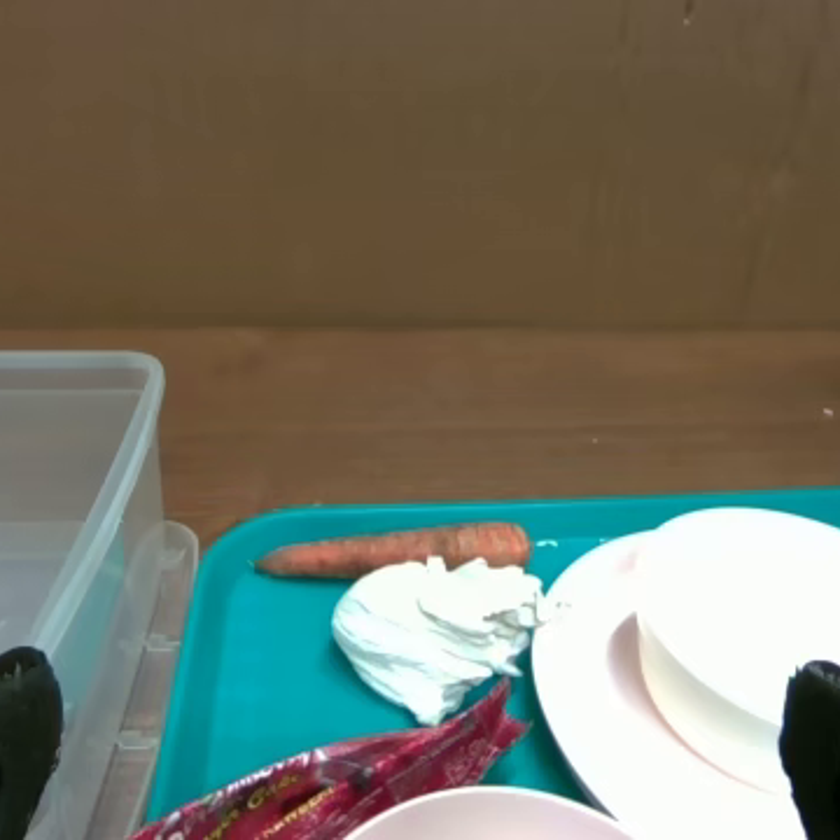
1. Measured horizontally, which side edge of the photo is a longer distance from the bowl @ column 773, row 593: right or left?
left
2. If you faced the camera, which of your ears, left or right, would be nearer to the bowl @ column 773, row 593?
left
